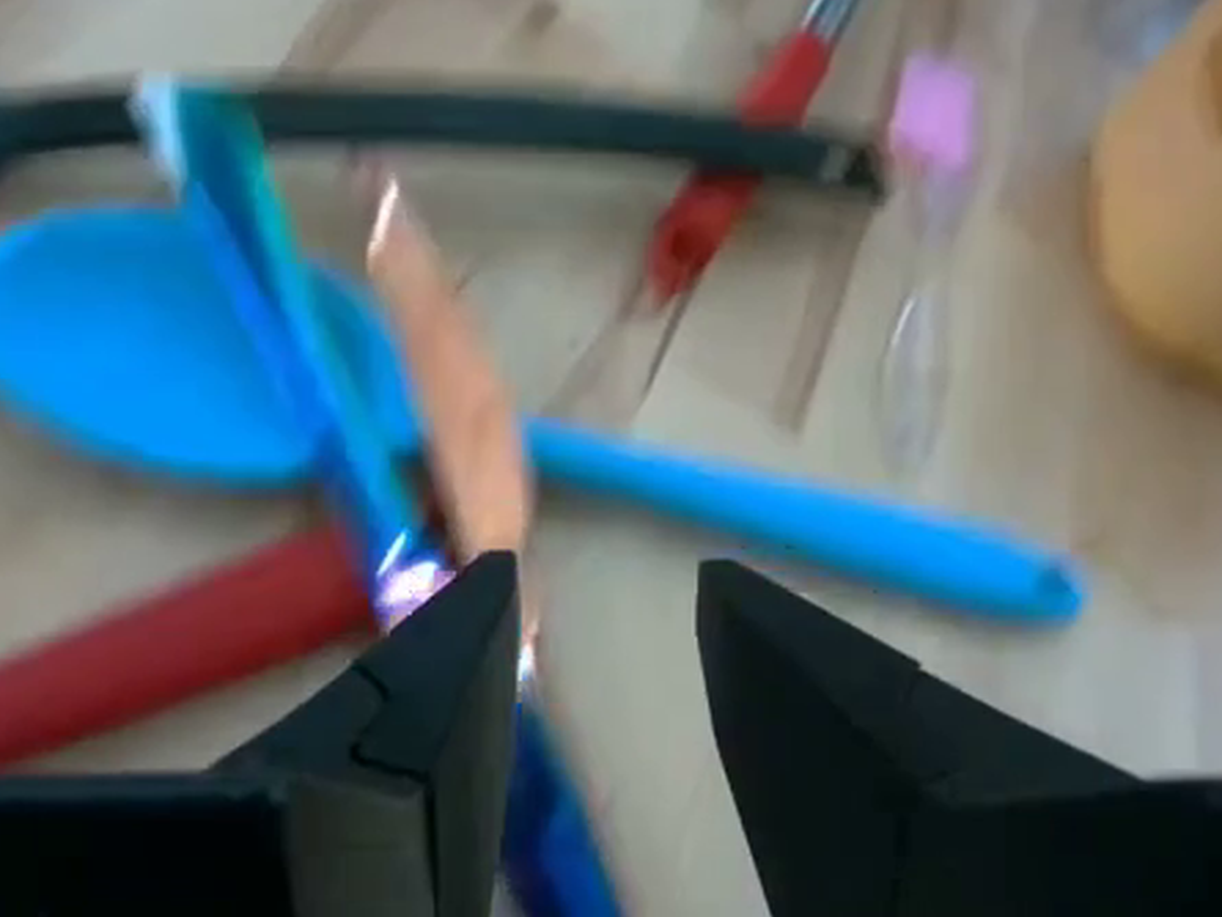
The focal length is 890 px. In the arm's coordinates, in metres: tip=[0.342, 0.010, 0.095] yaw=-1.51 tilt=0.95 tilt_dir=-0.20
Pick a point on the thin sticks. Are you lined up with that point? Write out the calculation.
Thin sticks: pixel (330, 404)
Going straight down, the gripper lands at: (418, 765)
Gap right in the image ≈ -0.032 m
Gap up in the image ≈ 0.073 m
Image right, in the arm's axes = (cos(yaw), sin(yaw)) = (cos(-1.51), sin(-1.51)) = (0.061, -0.998)
Image up, in the arm's axes = (-sin(yaw), cos(yaw)) = (0.998, 0.061)
Move = gap right × image right + gap up × image up = -0.032 × (0.061, -0.998) + 0.073 × (0.998, 0.061) = (0.071, 0.036) m
Target = tip + move = (0.342, 0.010) + (0.071, 0.036) = (0.413, 0.046) m
Length of the move = √(0.071² + 0.036²) = 0.080 m
Lined up (within 0.02 m)? 0.080 ≥ 0.02, so no
